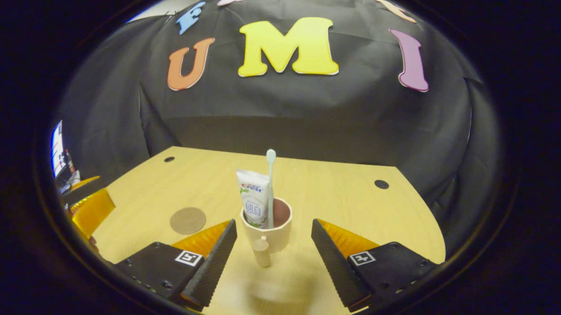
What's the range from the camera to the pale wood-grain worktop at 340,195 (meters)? approximately 0.379 m
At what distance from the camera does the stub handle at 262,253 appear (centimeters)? approximately 15.4 cm
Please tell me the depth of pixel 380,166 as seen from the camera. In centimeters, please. approximately 51.1 cm
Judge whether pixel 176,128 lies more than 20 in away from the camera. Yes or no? yes
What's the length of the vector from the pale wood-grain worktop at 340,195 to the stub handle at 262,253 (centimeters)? approximately 29.4 cm
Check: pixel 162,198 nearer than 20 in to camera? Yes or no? yes
